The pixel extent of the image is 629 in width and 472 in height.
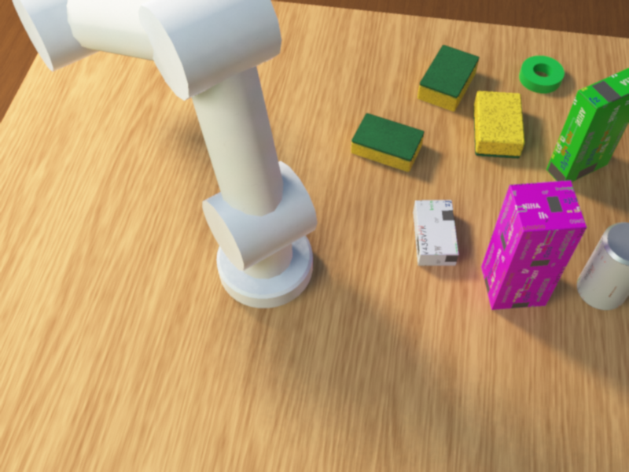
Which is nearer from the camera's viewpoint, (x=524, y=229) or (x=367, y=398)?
(x=524, y=229)

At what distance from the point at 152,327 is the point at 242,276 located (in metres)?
0.139

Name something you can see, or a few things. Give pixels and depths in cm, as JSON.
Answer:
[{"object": "sponge", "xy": [498, 124], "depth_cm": 114.5}]

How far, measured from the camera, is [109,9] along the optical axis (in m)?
0.785

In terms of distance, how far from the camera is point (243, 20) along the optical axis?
722 millimetres

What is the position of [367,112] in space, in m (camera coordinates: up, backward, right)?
(0.202, -1.212, 0.086)

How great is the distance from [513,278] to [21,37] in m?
1.878

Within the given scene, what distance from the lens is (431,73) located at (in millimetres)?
1207

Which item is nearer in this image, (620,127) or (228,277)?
(228,277)

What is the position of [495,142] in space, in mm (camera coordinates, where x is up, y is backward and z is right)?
(141, -1128, 275)

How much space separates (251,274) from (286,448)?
0.232 metres

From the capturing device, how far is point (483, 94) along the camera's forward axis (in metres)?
1.180

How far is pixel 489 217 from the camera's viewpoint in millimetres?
1095

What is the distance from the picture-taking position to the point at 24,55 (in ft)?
7.311

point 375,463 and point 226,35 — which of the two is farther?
point 375,463

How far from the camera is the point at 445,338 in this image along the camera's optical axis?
988 millimetres

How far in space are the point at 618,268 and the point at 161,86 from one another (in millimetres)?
770

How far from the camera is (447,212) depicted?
106.3 cm
